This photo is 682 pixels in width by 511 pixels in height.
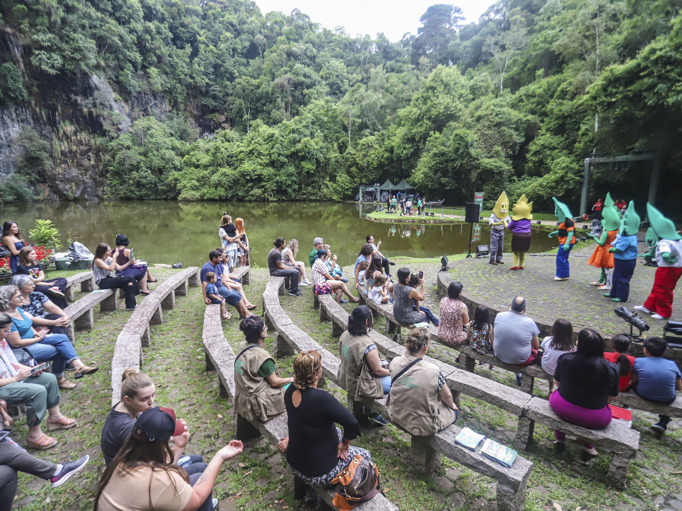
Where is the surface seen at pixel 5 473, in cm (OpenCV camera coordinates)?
(-229, 149, 237)

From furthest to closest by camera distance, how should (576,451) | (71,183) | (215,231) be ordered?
(71,183)
(215,231)
(576,451)

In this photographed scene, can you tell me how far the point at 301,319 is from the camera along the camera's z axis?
676cm

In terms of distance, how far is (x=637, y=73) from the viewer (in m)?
13.7

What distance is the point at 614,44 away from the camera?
17435 millimetres

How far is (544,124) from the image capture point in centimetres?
2682

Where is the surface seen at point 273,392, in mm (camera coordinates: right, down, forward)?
(-599, 1211, 3050)

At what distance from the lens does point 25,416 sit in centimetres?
379

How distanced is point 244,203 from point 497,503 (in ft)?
123

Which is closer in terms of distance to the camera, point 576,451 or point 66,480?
point 66,480

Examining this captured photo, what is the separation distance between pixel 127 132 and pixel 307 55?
30.9 metres

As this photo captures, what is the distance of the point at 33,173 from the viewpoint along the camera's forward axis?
110ft

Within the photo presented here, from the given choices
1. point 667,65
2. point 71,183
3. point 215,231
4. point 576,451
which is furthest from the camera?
point 71,183

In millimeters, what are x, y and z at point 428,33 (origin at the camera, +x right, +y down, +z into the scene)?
(14819, -37791, 58308)

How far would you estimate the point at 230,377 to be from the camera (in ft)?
11.9

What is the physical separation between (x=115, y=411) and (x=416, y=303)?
13.2ft

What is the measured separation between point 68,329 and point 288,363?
11.0 ft

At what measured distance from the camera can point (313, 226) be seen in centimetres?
2188

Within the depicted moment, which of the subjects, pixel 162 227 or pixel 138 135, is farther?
pixel 138 135

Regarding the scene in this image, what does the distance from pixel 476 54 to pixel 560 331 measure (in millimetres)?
55890

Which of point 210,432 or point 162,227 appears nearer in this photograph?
point 210,432

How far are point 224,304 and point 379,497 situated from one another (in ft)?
16.5

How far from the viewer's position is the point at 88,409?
3802mm
